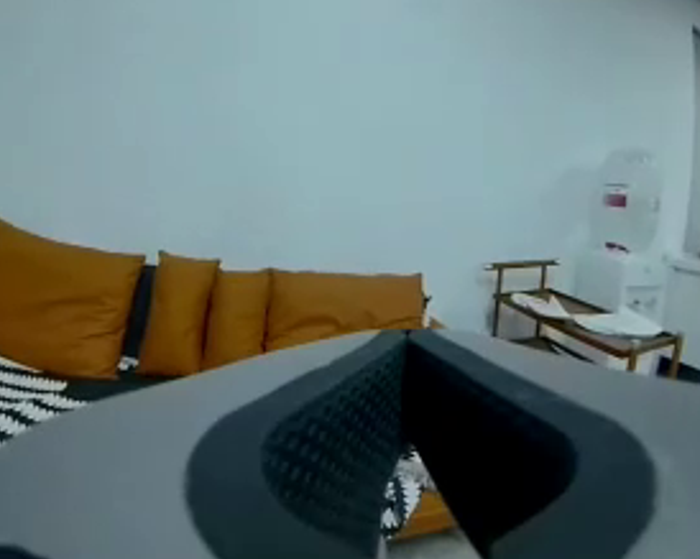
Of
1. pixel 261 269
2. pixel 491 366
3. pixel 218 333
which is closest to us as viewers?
pixel 491 366

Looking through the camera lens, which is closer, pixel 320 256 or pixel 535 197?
pixel 320 256

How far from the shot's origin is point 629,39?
57.19 inches

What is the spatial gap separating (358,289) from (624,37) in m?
1.894

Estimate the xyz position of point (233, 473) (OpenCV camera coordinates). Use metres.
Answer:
(-0.018, 0.031, 0.063)

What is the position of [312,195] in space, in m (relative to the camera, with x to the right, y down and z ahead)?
(-0.129, -0.279, 1.299)

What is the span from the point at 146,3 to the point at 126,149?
1.593ft

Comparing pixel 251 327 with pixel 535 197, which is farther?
pixel 535 197

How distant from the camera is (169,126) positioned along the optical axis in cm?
112.4

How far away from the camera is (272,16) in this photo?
3.569 feet

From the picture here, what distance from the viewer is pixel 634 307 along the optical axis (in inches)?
55.95

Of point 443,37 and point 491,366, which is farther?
point 443,37

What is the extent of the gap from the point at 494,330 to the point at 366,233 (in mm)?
675

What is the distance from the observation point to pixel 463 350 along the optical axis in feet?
0.335

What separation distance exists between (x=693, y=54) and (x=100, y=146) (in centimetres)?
320.1

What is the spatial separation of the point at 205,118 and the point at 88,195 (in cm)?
45.2

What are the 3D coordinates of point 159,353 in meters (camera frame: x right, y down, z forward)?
(-0.538, 0.231, 1.119)

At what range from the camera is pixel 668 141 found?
1682 mm

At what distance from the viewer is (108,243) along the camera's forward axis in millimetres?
1179

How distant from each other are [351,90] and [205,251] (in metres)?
0.735

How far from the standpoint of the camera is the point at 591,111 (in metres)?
1.496

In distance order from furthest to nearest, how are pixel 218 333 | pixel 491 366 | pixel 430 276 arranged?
pixel 430 276 → pixel 218 333 → pixel 491 366

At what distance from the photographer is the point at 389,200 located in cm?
137.4
